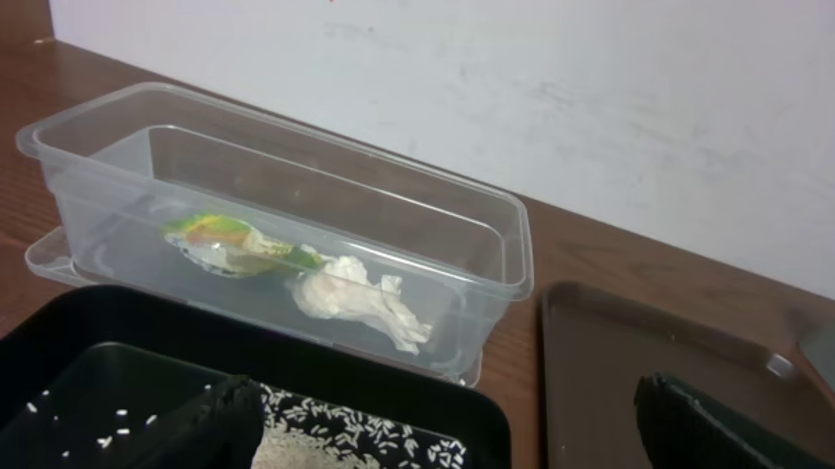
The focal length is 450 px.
lateral correction for the black tray seen at [113, 339]: Left.
forward gripper travel left to the black tray seen at [113, 339]: 145 millimetres.
fingertips to the large dark brown serving tray seen at [615, 340]: 372 millimetres.
